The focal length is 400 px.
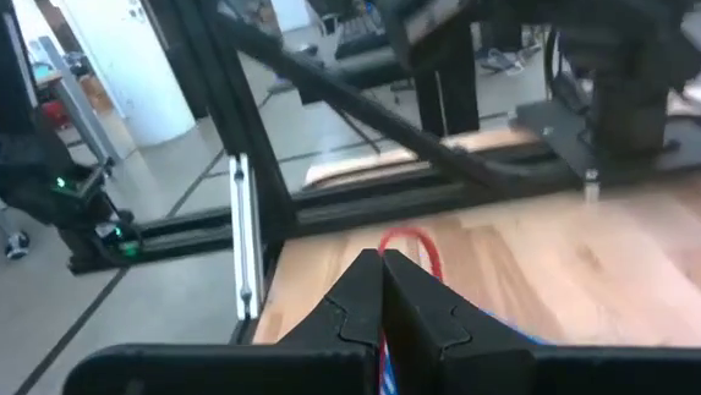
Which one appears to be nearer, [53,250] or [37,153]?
[37,153]

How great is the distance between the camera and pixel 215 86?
351mm

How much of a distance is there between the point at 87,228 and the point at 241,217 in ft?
0.730

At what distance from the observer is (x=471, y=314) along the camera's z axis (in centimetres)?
6.9

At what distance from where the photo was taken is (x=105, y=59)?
325.5 centimetres

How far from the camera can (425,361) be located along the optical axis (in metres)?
0.067

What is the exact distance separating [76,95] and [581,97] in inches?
160.86

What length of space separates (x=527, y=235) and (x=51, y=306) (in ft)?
7.780

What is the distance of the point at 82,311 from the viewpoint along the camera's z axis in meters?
1.858

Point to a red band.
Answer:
(411, 248)

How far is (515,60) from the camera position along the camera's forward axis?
11.217 feet

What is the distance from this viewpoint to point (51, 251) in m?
2.512

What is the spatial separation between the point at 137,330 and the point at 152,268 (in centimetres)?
46.4

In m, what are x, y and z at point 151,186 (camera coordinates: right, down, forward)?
(-1.551, -0.086, 3.042)

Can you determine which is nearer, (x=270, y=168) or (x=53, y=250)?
(x=270, y=168)

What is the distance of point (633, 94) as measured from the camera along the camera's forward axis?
34.2cm

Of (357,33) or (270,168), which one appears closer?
(270,168)

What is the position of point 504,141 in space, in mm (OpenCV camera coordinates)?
(193, -71, 502)
